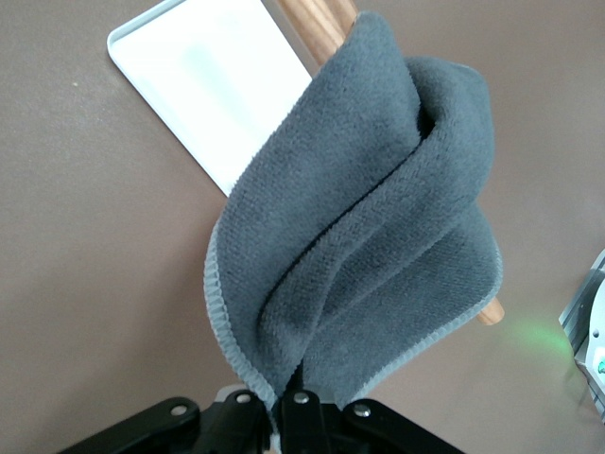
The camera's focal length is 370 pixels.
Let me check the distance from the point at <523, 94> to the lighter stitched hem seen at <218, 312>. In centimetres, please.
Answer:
Approximately 44.0 cm.
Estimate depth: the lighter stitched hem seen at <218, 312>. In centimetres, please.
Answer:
Approximately 11.8 cm.
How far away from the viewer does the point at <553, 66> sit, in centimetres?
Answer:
It's roughly 43.7 cm from the lens.
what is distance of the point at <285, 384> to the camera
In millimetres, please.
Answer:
Close to 128 mm.
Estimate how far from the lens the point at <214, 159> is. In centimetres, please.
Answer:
Maybe 24.2 cm.
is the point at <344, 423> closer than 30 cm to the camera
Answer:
yes
